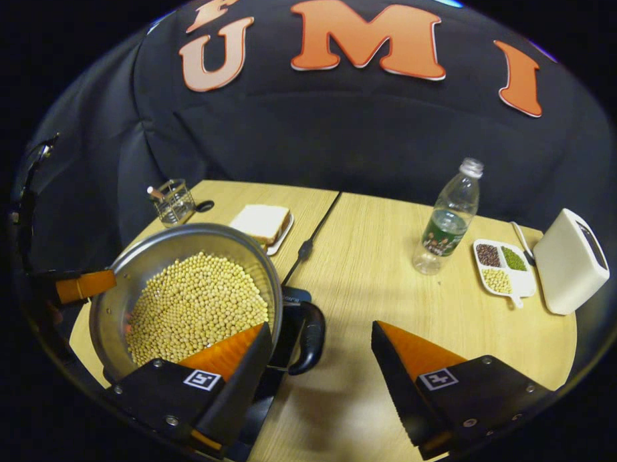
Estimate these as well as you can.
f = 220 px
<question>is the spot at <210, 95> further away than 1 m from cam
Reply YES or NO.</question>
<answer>NO</answer>
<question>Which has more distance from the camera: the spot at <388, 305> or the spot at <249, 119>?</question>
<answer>the spot at <249, 119></answer>
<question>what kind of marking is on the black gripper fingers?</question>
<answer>small black and white square tags</answer>
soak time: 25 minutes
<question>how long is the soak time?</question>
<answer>25 minutes</answer>
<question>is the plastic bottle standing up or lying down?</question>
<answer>standing upright</answer>
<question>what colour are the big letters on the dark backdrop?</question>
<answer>the big letters are orange with pale edges.</answer>
